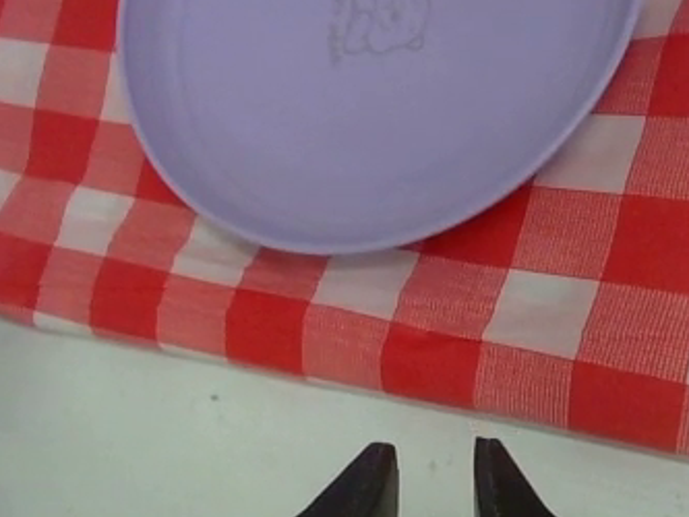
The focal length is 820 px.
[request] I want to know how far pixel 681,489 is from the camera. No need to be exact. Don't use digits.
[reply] Twenty-four centimetres.
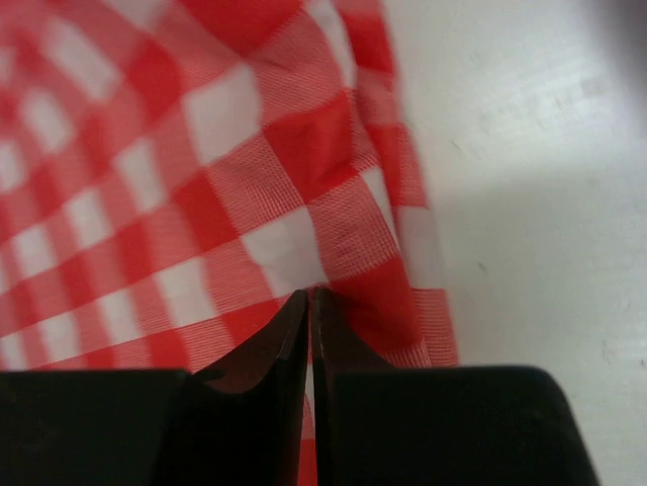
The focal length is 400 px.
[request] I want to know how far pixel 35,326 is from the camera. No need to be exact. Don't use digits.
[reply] Twenty-six centimetres.
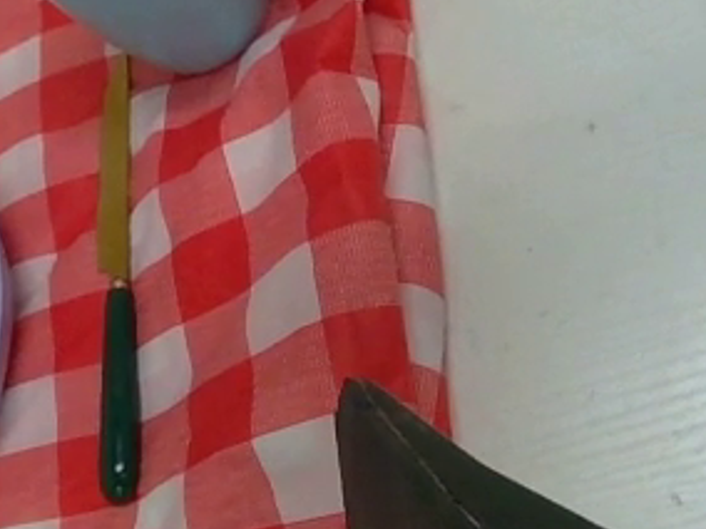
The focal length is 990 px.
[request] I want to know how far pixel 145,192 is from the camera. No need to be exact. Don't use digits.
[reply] Thirty-seven centimetres.
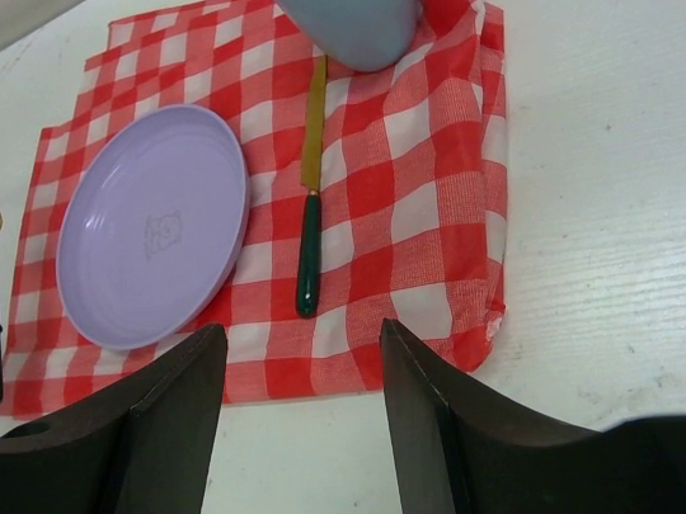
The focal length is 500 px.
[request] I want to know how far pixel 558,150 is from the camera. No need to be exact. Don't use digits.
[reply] Twenty-nine centimetres.
